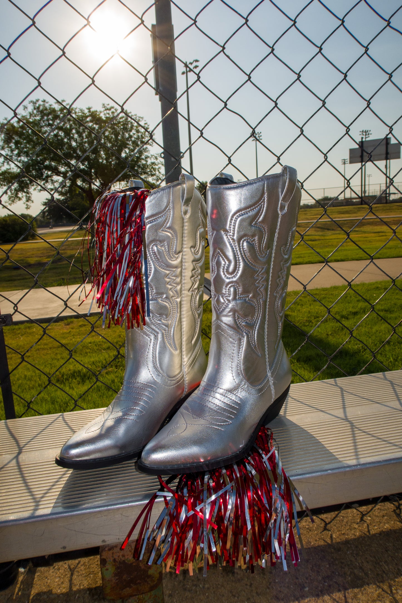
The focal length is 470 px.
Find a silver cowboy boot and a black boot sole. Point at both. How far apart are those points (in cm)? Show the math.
Silver cowboy boot: at (237, 327), depth ≈ 58.1 cm
Black boot sole: at (226, 459), depth ≈ 52.1 cm
Difference in the image plane ≈ 14.4 cm
Depth difference = 58.1 − 52.1 = 6.0 cm
Straight-line distance = √(difference in the image plane² + depth difference²) = √(14.4² + 6.0²) = 15.6 cm
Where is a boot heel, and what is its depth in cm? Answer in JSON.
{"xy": [275, 407], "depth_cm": 61.6}
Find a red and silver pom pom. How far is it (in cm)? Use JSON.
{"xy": [226, 515], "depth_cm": 48.6}
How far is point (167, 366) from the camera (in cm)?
61.7
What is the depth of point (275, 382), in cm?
60.7
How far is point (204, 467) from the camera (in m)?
0.509
